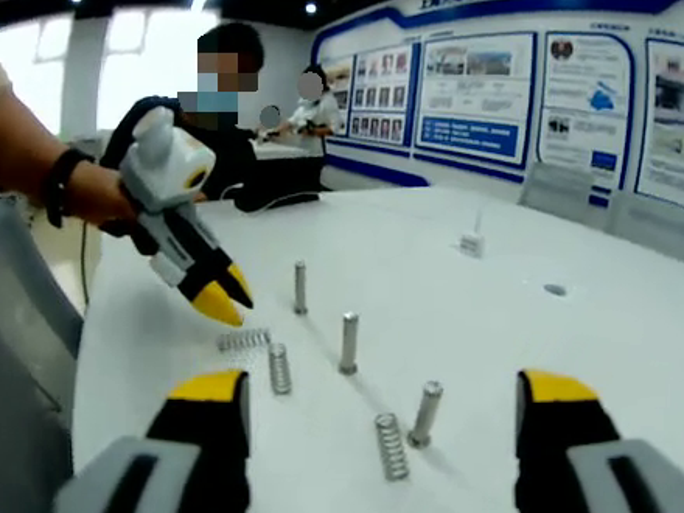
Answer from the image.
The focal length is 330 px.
Q1. Range to the point at (370, 145)?
A1. 139.1 in

Q2. Between the point at (636, 109) and the point at (173, 367), which is at greater depth?
A2. the point at (636, 109)

Q3. How far is the point at (394, 431) away from the point at (454, 280)?
A3. 11.3 in

